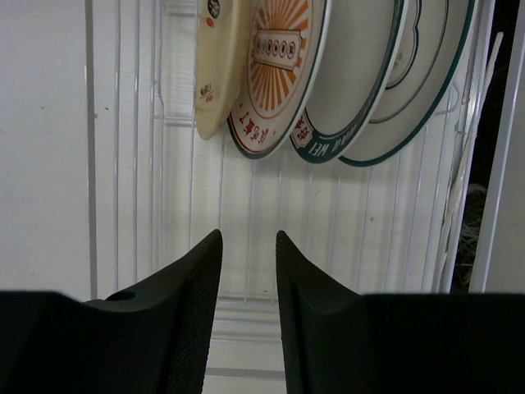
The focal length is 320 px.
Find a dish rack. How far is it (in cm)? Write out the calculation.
Pixel: (170, 186)
Edge pixels: (96, 174), (461, 174)
Span in the image = 461 - 96 = 365 px
Real span ~ 40.1 cm
Distance from the camera = focal length * real span / span in the image = 320 * 40.1 / 365 = 35.2 cm
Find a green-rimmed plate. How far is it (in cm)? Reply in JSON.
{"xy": [438, 24], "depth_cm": 19.2}
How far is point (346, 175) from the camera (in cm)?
34.9
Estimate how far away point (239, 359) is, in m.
0.383
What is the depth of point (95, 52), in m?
0.332
